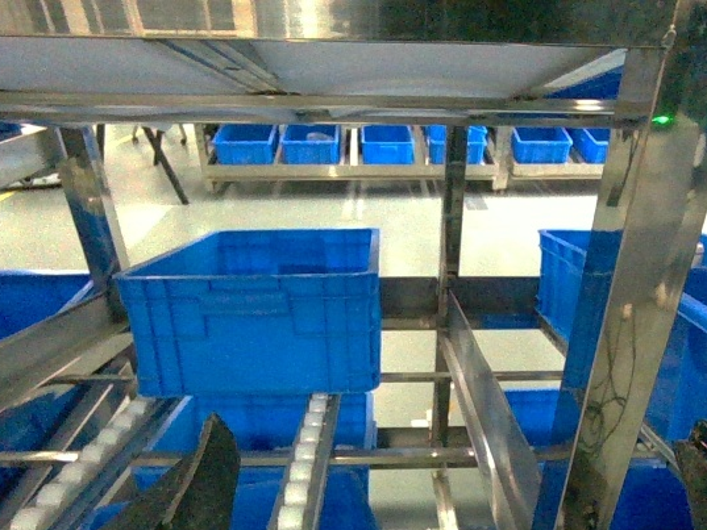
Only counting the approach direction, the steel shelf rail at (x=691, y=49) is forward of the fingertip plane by 15.8 cm.
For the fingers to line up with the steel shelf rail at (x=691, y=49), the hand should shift 10.0 cm to the right.
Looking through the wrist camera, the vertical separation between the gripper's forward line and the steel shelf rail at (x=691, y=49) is 5.9 cm up.
